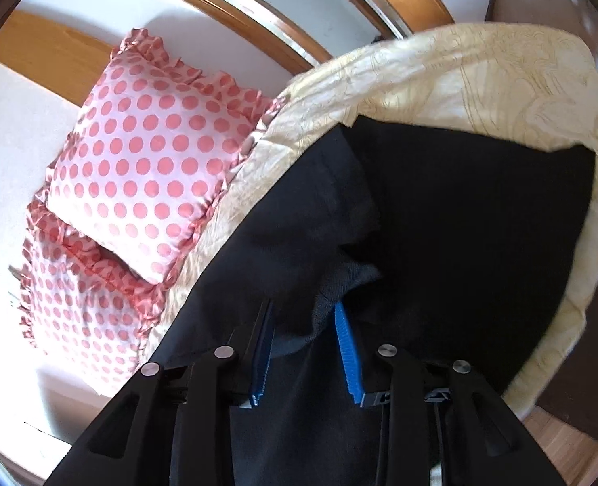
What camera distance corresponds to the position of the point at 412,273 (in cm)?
10.7

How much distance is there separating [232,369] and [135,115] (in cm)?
43.8

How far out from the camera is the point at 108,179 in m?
0.33

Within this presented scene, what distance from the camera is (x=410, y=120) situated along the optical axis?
144 millimetres

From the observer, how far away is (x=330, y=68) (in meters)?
0.29

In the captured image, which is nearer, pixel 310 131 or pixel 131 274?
pixel 310 131

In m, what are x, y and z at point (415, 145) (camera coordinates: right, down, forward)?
(0.070, -0.059, 0.131)

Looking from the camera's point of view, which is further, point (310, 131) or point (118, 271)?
point (118, 271)

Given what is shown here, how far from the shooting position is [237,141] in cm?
39.0

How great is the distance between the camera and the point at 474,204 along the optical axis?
9.3 centimetres

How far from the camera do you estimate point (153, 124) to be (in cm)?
33.0

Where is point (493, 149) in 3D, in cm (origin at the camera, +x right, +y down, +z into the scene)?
(9.7, -4.7, 9.0)

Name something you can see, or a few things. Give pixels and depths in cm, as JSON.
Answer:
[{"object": "yellow bed cover", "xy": [466, 68], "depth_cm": 11.5}]

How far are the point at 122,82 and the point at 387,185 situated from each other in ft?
1.57

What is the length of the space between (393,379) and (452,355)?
0.04 metres

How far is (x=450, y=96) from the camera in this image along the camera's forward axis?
122 mm

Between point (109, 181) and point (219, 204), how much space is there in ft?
0.70

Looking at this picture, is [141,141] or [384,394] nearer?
[384,394]
